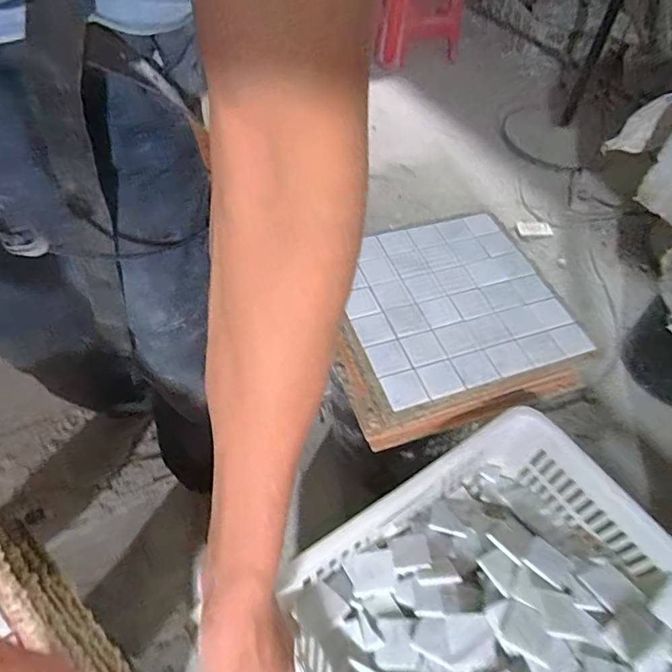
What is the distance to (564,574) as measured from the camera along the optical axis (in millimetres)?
524

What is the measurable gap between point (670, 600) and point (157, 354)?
63.7 centimetres

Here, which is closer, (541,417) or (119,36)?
(119,36)

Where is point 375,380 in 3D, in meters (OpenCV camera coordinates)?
(0.050, 0.056, 0.587)

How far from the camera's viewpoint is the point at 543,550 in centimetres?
55.9

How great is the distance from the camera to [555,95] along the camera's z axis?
1.76 meters

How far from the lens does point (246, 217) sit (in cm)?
23.4

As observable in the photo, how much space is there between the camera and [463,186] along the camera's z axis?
1645mm

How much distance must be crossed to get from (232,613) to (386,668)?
28.6cm

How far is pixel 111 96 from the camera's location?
0.39 metres

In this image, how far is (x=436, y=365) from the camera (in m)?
0.60

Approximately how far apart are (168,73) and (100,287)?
0.656 ft

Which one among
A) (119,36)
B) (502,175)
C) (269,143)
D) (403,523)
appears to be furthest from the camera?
(502,175)

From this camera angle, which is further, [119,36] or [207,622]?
[119,36]

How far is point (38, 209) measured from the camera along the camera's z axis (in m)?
0.42

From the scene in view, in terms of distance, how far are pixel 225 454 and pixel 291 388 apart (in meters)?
0.06

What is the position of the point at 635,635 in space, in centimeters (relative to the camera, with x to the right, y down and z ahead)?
(31.2, 31.2, 46.7)

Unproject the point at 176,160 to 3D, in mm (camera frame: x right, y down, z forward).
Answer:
(-140, -154, 445)

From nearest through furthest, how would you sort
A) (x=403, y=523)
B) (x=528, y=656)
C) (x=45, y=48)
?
(x=45, y=48)
(x=528, y=656)
(x=403, y=523)

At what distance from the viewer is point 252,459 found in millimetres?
265

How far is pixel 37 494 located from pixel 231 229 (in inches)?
36.48

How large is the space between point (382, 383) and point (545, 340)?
231 millimetres

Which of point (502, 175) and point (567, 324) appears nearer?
point (567, 324)
